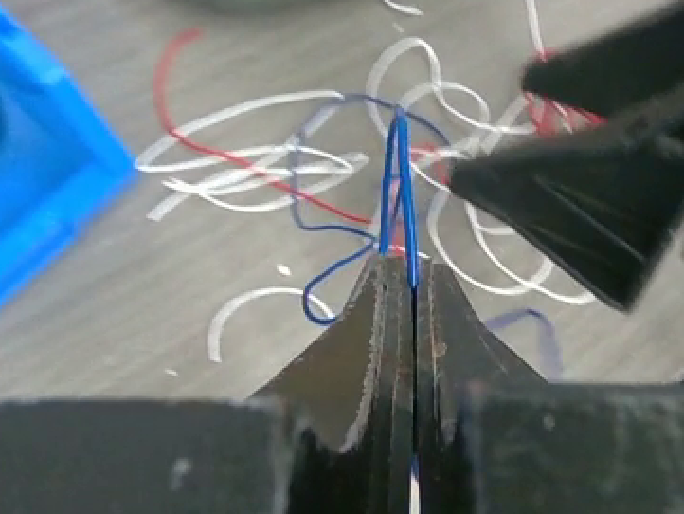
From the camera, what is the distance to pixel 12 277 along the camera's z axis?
1.213 ft

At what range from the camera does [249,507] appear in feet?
0.116

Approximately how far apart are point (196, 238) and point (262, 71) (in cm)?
10.8

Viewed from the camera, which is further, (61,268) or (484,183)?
(61,268)

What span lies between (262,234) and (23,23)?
0.178 m

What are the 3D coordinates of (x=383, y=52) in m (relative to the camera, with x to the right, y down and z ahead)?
(0.027, -0.130, 0.465)

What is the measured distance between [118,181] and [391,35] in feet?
0.654

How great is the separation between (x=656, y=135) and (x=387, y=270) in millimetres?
114

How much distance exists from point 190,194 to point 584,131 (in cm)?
25.8

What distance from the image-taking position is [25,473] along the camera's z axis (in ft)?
0.114

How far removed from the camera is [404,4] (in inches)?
18.63

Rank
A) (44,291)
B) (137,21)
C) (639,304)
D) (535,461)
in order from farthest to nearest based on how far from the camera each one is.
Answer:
(639,304), (137,21), (44,291), (535,461)

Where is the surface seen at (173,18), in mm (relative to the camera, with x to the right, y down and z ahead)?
(-100, -142, 443)

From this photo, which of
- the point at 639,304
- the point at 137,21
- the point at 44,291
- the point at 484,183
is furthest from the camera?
the point at 639,304

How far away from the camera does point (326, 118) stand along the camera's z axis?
1.481 ft

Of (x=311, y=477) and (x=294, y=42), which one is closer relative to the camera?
(x=311, y=477)

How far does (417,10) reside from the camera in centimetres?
47.4

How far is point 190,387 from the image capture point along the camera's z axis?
1.361ft

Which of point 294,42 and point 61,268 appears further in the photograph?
point 294,42

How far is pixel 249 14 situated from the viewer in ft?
1.483

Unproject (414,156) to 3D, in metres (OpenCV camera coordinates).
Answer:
(0.045, -0.063, 0.459)

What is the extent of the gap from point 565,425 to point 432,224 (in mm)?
424

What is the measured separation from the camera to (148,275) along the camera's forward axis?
1.376ft
